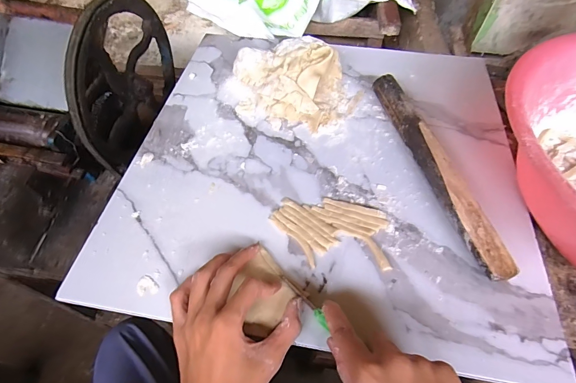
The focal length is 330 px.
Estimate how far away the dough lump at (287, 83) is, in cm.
49.2
